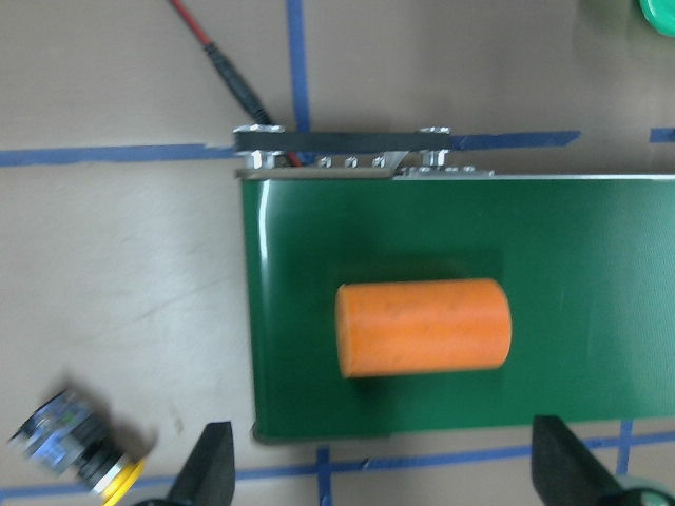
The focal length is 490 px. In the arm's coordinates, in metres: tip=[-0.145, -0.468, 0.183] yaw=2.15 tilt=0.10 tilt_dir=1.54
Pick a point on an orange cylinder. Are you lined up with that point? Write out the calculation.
Orange cylinder: at (413, 327)
Going straight down, the gripper lands at: (355, 353)
Gap right in the picture: about 0.028 m
Gap up in the picture: about 0.012 m
Picture right, in the arm's axes = (cos(yaw), sin(yaw)) = (cos(2.15), sin(2.15)) = (-0.547, 0.837)
Picture up, in the arm's axes = (-sin(yaw), cos(yaw)) = (-0.837, -0.547)
Move = gap right * picture right + gap up * picture up = 0.028 * (-0.547, 0.837) + 0.012 * (-0.837, -0.547) = (-0.025, 0.017) m
New position = tip + move = (-0.145, -0.468) + (-0.025, 0.017) = (-0.170, -0.451) m
Distance to move = sqrt((-0.025)^2 + 0.017^2) = 0.030 m
Lined up (within 0.02 m)? 0.030 >= 0.02, so no
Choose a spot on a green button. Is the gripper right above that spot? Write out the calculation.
Green button: at (657, 18)
Going straight down, the gripper lands at: (355, 353)
Gap right in the picture: about 0.196 m
Gap up in the picture: about 0.170 m
Picture right, in the arm's axes = (cos(yaw), sin(yaw)) = (cos(2.15), sin(2.15)) = (-0.547, 0.837)
Picture up, in the arm's axes = (-sin(yaw), cos(yaw)) = (-0.837, -0.547)
Move = gap right * picture right + gap up * picture up = 0.196 * (-0.547, 0.837) + 0.170 * (-0.837, -0.547) = (-0.250, 0.071) m
New position = tip + move = (-0.145, -0.468) + (-0.250, 0.071) = (-0.395, -0.397) m
Distance to move = sqrt((-0.250)^2 + 0.071^2) = 0.260 m
Lined up (within 0.02 m)? 0.260 >= 0.02, so no
